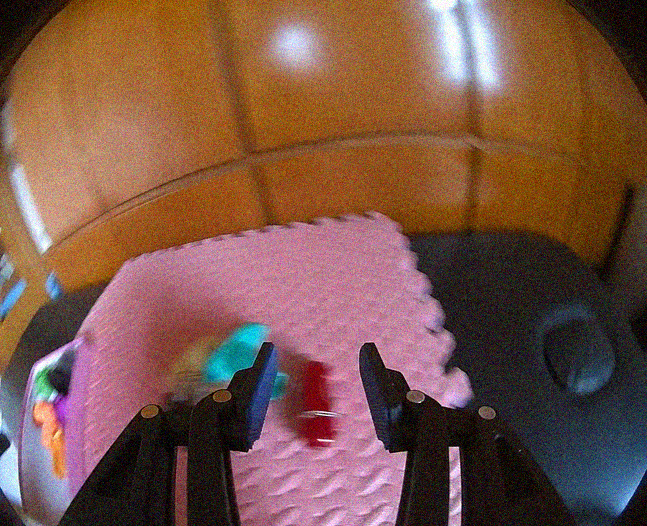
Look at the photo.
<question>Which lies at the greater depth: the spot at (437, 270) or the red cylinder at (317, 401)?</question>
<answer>Looks like the spot at (437, 270).</answer>
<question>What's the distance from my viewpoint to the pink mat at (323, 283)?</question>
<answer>Somewhere near 12.1 in.</answer>
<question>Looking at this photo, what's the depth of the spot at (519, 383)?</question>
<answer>I'd estimate 6.4 in.</answer>
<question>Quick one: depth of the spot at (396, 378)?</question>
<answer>I'd say 3.6 in.</answer>
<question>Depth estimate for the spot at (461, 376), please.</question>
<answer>Looks like 7.3 in.</answer>
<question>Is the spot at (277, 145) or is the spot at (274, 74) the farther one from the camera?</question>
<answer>The spot at (277, 145) is deeper.</answer>
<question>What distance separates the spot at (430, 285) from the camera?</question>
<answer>Looks like 11.2 in.</answer>
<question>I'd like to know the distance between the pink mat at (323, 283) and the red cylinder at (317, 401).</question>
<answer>I'd say 6.3 in.</answer>
